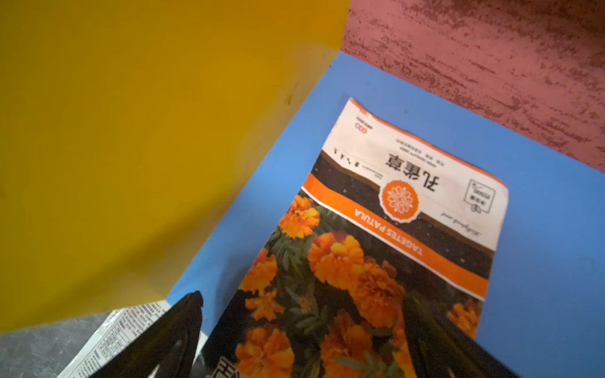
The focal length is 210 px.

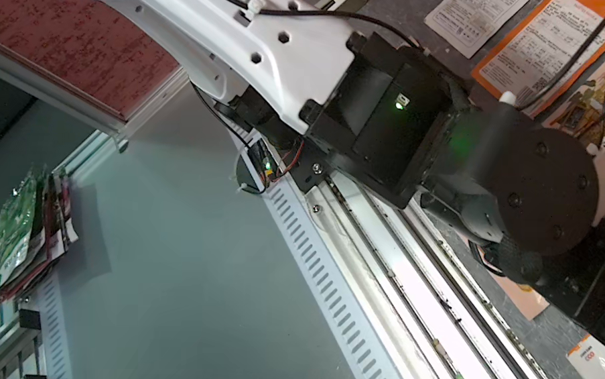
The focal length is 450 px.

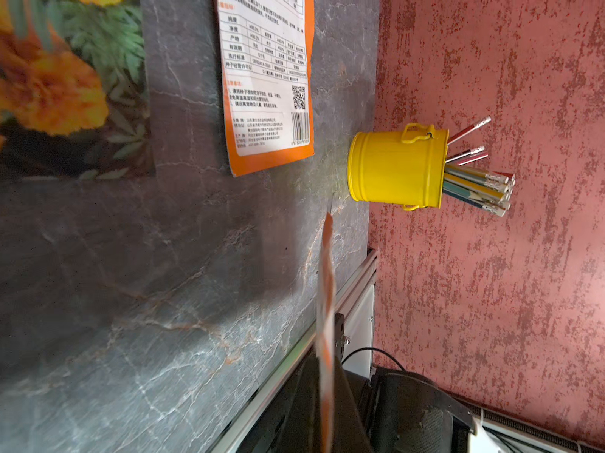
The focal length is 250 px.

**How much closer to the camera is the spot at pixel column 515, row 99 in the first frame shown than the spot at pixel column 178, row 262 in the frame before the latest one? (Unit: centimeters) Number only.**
40.8

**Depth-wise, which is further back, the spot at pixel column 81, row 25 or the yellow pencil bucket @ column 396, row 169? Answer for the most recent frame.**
yellow pencil bucket @ column 396, row 169

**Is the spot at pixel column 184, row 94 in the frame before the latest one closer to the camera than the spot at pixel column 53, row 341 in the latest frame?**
Nope

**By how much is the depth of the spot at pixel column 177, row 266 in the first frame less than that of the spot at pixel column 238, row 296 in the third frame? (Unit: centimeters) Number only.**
7.4

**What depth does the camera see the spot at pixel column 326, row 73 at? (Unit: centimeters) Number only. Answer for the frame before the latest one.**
25.7

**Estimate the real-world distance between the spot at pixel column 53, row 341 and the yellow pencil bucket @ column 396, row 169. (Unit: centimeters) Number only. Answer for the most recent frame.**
30.5

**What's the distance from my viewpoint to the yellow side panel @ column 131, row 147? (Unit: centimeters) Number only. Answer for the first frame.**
5.6

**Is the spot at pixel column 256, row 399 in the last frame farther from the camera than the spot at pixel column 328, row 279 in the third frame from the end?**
Yep

